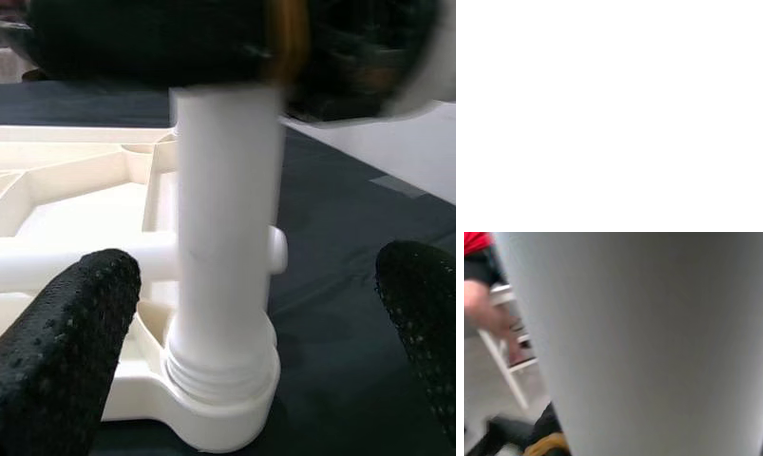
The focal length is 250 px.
The depth of pixel (589, 319) is 4.6 cm.
From where the picture was taken, pixel (603, 443) is about 6.1 cm away.
By my estimate, pixel (694, 313) is 4.2 cm from the camera.
Along the camera's viewing axis, pixel (656, 283) is 4.1 cm out.
